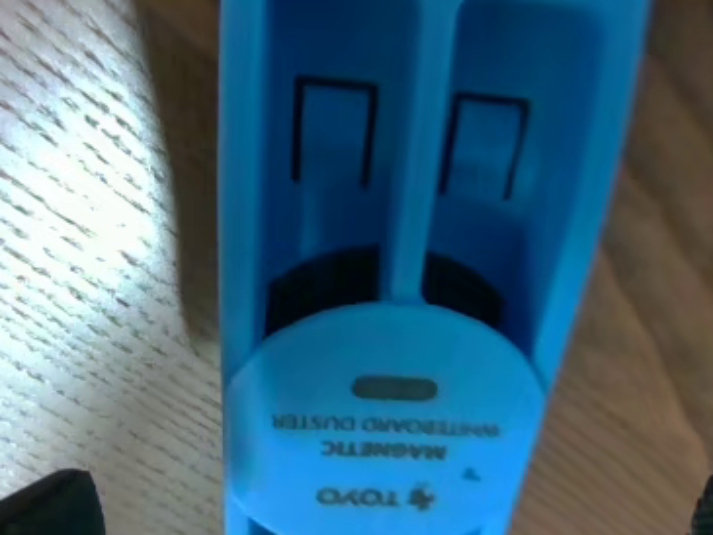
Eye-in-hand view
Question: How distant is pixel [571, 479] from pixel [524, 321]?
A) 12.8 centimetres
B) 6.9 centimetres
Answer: B)

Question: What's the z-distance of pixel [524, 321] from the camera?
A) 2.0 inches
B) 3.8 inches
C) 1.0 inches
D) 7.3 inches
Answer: B)

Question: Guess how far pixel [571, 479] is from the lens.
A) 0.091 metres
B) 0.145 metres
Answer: B)

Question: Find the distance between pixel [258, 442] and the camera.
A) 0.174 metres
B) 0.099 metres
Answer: B)

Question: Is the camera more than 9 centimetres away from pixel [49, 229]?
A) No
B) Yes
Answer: B)

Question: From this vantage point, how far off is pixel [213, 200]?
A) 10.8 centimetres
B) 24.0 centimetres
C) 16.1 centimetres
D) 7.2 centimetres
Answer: A)

